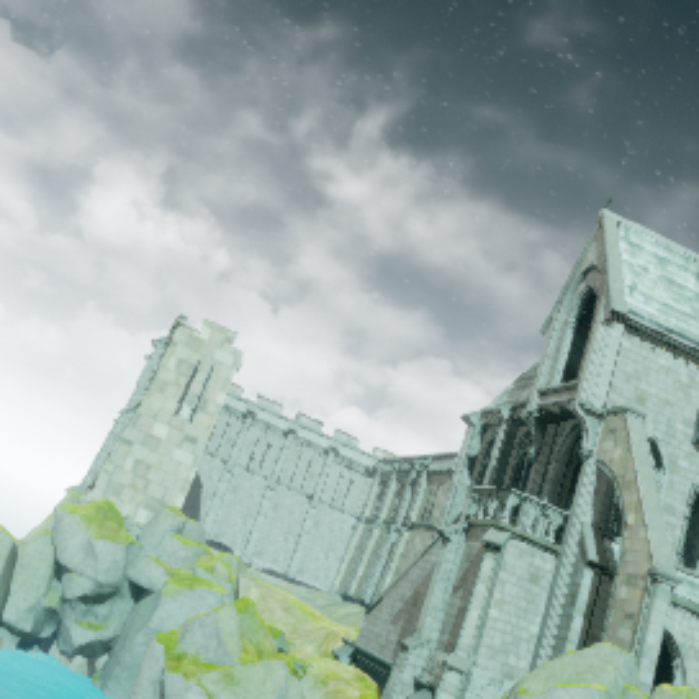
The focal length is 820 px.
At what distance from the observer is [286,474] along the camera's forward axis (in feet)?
219

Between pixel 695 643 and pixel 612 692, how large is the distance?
28.3ft

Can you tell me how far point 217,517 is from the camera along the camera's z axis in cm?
6417

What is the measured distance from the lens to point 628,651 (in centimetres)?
2798

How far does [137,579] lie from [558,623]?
2434cm

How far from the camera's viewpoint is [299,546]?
65.5 metres

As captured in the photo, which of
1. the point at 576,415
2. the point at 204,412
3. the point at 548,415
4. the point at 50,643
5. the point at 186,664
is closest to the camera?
the point at 186,664

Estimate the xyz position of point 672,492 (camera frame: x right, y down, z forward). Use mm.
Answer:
(12398, 5396, 34753)

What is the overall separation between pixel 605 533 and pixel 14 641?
3104cm

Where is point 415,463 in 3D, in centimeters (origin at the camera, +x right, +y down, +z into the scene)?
(437, 801, 6165)

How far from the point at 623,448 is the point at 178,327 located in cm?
2986

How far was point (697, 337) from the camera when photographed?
118 ft

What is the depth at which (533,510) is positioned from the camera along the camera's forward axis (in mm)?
33097

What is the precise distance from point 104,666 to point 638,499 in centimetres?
3100

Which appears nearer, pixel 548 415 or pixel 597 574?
pixel 597 574

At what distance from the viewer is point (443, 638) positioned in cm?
3329

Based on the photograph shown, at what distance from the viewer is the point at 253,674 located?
3076cm

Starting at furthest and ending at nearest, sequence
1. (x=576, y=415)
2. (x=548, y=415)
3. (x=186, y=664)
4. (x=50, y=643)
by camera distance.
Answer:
1. (x=50, y=643)
2. (x=548, y=415)
3. (x=576, y=415)
4. (x=186, y=664)

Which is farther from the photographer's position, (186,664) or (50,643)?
(50,643)

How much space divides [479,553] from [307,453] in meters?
35.4

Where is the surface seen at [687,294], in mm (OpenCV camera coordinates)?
(14418, -2602, 37665)

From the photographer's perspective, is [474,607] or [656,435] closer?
[474,607]

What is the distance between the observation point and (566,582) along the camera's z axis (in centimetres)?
3238
